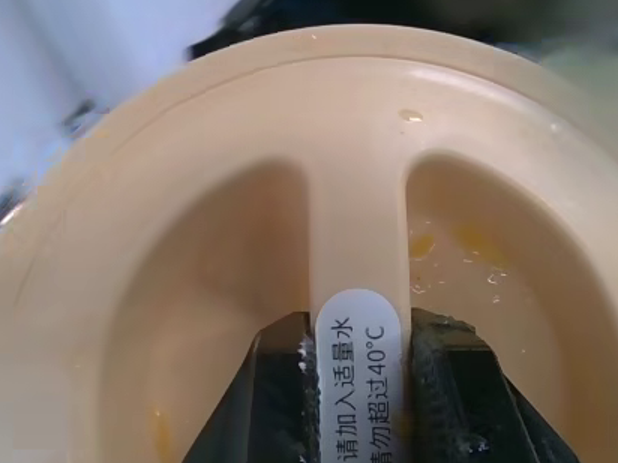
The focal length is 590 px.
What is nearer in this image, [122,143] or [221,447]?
[221,447]

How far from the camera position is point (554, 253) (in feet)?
0.35

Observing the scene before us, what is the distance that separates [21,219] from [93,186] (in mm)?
14

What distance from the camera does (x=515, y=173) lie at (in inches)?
4.27

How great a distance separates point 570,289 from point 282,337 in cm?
5.6

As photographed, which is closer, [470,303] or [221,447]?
[221,447]

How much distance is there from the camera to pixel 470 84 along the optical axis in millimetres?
118

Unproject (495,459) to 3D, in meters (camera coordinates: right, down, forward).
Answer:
(0.020, 0.024, 0.062)

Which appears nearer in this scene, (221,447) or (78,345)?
(221,447)

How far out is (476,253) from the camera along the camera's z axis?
11.6 centimetres

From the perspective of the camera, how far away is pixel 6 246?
104mm

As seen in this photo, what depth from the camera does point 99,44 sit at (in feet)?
2.97

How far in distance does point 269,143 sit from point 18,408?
61 millimetres

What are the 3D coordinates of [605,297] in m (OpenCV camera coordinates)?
(0.050, 0.011, 0.100)

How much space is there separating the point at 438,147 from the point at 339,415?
0.05 meters

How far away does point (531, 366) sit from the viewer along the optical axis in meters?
0.11

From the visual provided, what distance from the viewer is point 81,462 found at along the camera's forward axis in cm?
8.9

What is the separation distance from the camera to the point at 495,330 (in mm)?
111

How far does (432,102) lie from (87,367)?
77mm

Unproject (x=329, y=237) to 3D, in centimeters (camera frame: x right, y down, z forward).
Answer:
(0.3, 0.1, 9.3)

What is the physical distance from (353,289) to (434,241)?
0.112 ft
